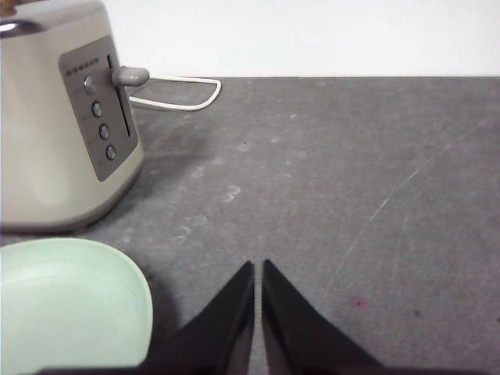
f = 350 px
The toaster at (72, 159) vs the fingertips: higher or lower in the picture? higher
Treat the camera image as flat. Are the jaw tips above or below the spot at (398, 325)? above
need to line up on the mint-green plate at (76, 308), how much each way left by 13 cm, down by 10 cm
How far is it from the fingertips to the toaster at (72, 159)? about 23 cm
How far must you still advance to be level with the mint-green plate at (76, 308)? about 10 cm
